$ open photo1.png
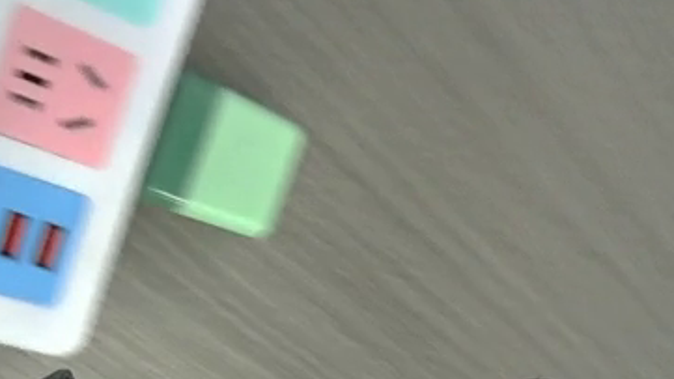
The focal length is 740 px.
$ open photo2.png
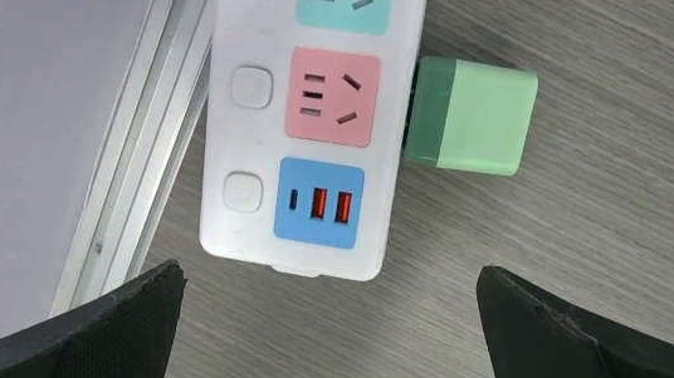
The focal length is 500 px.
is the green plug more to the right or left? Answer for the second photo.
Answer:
Right
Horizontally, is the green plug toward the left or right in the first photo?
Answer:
Left
